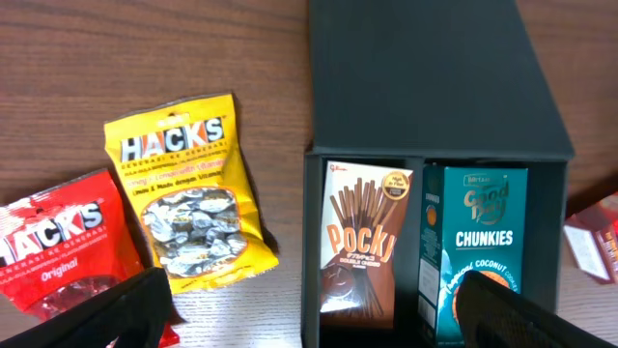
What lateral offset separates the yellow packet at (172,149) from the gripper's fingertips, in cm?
11.7 cm to the left
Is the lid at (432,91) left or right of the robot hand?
right
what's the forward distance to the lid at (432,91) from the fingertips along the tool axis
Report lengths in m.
0.176 m
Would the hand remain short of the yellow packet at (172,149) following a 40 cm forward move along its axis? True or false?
false
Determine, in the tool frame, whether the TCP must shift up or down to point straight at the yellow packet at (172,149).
down
